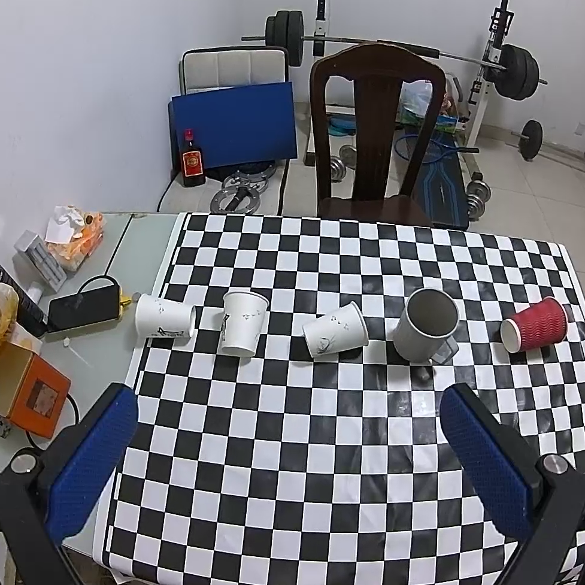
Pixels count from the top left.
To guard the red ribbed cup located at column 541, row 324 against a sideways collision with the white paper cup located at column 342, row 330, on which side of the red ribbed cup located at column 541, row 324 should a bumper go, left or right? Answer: left
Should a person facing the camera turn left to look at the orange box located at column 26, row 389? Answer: no
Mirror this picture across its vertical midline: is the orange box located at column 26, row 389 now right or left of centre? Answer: right
